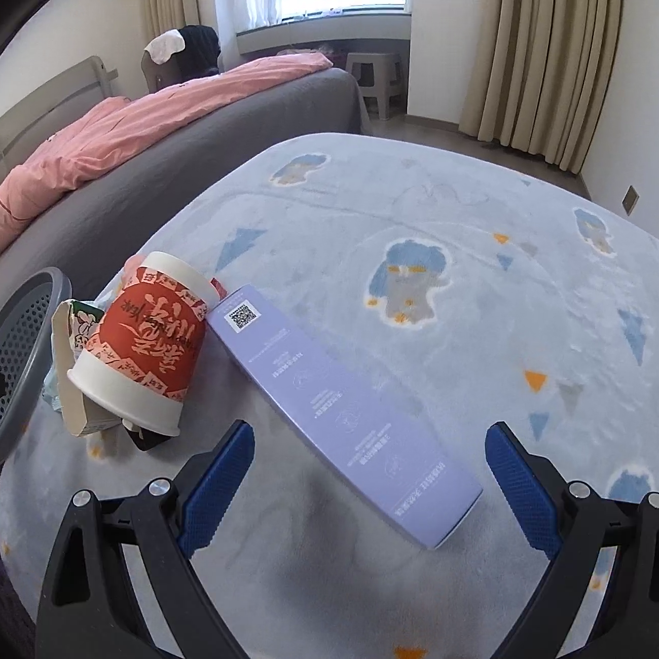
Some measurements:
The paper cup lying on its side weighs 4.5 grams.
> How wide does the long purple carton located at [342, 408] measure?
Best guess: 0.034 m.
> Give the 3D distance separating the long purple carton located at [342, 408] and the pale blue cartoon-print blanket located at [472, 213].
Just about 0.230 m.
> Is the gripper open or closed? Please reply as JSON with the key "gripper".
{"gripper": "open"}
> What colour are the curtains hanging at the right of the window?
The curtains are beige.
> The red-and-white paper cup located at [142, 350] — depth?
Around 0.113 m.
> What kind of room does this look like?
A bedroom
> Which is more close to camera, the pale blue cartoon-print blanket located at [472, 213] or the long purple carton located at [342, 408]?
The long purple carton, I think.
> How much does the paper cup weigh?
The paper cup weighs 4.5 grams.
